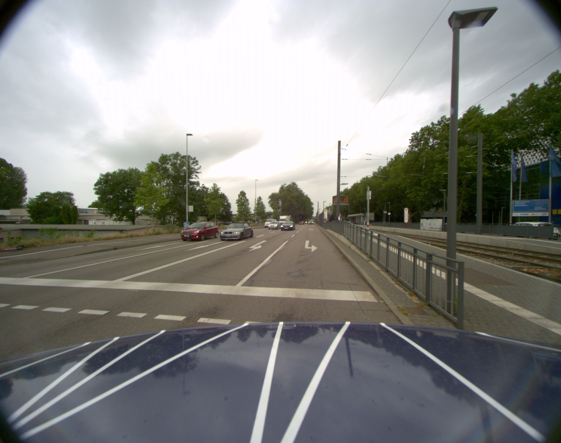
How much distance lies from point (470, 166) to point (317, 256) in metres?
31.6

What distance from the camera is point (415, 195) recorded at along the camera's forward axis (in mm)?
37892

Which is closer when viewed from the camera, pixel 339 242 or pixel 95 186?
pixel 339 242

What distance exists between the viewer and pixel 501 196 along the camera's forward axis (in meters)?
49.1

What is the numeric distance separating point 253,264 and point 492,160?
151ft

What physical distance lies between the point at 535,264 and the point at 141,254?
1754 cm

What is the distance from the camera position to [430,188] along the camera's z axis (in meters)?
35.9

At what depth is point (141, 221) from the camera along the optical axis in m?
52.0

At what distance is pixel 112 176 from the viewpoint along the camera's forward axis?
40.1 m

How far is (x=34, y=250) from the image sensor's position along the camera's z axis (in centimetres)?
1067

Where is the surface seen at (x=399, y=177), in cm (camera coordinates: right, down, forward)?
(2856, -1116, 4755)

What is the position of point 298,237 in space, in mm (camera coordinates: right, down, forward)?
(1612, 1294, 18476)

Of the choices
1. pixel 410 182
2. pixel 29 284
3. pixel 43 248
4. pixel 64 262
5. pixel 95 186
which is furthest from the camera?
pixel 95 186

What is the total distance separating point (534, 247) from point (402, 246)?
7669 millimetres

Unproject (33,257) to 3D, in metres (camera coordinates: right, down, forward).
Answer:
(-11.66, 1.57, 9.26)

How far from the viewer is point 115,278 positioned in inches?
232

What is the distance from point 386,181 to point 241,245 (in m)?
59.0

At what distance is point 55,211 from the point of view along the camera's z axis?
53817 millimetres

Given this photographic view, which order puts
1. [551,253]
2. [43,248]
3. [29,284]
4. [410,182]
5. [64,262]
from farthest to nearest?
[410,182]
[43,248]
[551,253]
[64,262]
[29,284]

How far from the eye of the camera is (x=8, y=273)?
22.4 feet

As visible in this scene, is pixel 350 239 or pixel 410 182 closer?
pixel 350 239

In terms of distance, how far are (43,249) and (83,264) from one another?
5979mm
